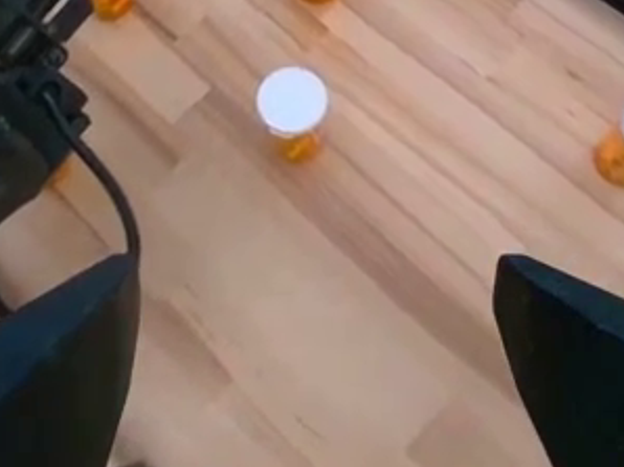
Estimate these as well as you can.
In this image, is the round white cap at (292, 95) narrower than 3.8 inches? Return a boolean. true
